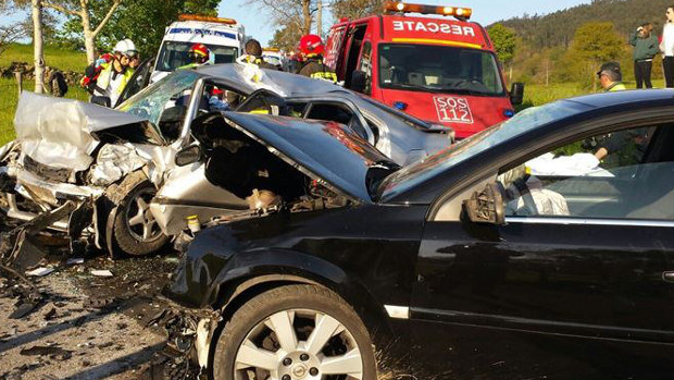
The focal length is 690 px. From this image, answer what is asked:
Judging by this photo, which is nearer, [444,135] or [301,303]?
[301,303]

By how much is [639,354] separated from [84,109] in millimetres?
5261

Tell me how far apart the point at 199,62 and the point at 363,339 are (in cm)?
952

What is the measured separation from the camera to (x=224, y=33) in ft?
51.8

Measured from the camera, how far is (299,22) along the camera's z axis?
124ft

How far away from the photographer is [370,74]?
31.5 feet

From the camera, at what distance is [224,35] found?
620 inches

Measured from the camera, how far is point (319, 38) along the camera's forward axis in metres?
11.8

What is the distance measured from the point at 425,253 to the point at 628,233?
0.81 metres

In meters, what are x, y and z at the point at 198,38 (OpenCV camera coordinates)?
(-3.10, -3.38, 15.27)

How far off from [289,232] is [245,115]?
86 centimetres

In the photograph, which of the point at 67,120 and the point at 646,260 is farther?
the point at 67,120

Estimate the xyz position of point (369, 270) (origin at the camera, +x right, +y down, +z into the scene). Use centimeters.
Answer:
(14, 35, 300)

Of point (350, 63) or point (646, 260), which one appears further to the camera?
point (350, 63)

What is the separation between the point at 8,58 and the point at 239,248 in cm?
4583

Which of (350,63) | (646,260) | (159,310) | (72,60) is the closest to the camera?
(646,260)

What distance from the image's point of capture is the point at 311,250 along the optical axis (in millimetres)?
3086

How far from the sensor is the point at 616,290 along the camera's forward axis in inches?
108

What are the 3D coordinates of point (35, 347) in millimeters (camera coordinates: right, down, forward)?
(-1881, 983, 4244)

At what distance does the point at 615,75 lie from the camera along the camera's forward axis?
301 inches

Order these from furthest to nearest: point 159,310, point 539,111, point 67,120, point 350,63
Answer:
1. point 350,63
2. point 67,120
3. point 159,310
4. point 539,111

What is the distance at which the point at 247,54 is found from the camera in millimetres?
10492

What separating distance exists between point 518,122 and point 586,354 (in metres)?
1.21
